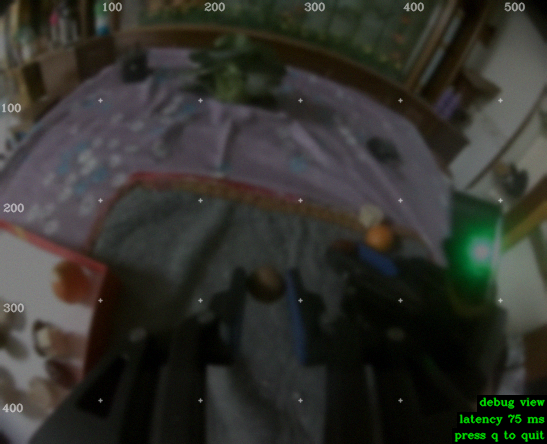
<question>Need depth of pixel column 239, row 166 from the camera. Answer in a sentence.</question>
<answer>The range from the camera to pixel column 239, row 166 is 248 millimeters.</answer>
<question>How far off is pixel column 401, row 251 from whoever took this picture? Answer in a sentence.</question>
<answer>The camera sees pixel column 401, row 251 at a depth of 238 millimeters.</answer>
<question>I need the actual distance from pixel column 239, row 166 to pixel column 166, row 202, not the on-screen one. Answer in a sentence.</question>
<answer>A string stretched from pixel column 239, row 166 to pixel column 166, row 202 would measure 96 millimeters.</answer>
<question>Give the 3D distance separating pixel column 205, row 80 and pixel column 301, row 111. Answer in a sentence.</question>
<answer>The estimated distance from pixel column 301, row 111 to pixel column 205, row 80 is 179 millimeters.</answer>
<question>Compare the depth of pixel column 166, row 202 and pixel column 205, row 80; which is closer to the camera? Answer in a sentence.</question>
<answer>Measured from the camera, the closer of pixel column 166, row 202 and pixel column 205, row 80 is pixel column 166, row 202.</answer>
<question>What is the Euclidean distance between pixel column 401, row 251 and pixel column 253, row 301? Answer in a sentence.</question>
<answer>A string stretched from pixel column 401, row 251 to pixel column 253, row 301 would measure 186 millimeters.</answer>
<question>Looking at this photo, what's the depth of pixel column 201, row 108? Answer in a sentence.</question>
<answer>From where the picture was taken, pixel column 201, row 108 is about 301 millimeters away.</answer>
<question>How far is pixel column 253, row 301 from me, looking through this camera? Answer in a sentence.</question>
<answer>From the viewpoint of this photo, pixel column 253, row 301 is 172 millimeters away.</answer>
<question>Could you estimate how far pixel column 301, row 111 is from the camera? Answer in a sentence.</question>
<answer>The z-distance from the camera to pixel column 301, row 111 is 361 millimeters.</answer>
